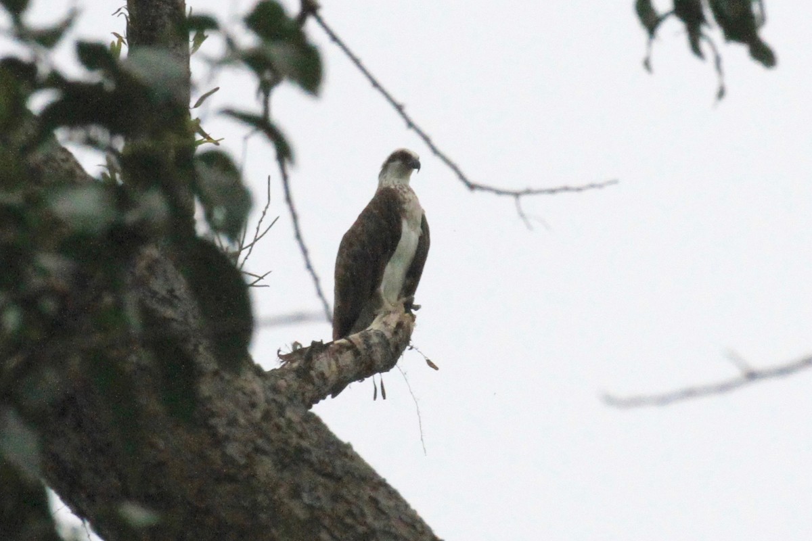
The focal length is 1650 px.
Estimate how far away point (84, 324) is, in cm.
241.6
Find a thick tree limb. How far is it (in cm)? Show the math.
Location: (344, 360)
Endpoints: (276, 387), (413, 328)
Size in pixels = sqrt((413 - 276)**2 + (387 - 328)**2) = 149 px
Real size ~ 36.8 cm
Depth = focal length * real size / size in pixels = 1650 * 36.8 / 149 = 407.5 cm
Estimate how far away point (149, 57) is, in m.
2.343
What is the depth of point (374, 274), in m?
5.641
